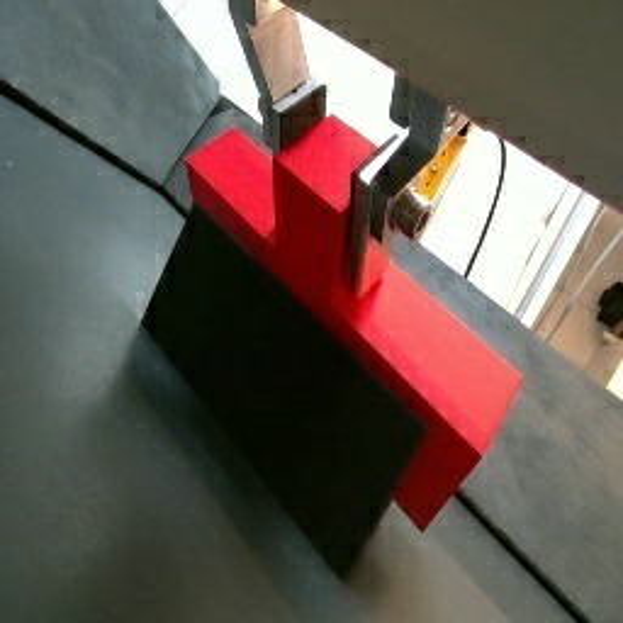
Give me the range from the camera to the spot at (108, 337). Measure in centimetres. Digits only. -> 14.4
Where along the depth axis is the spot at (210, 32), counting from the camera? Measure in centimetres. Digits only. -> 71.8
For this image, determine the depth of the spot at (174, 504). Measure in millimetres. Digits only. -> 102
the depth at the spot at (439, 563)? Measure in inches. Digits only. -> 7.6
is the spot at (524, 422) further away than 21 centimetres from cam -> yes
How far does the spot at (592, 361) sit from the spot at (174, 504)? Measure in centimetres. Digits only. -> 458.7
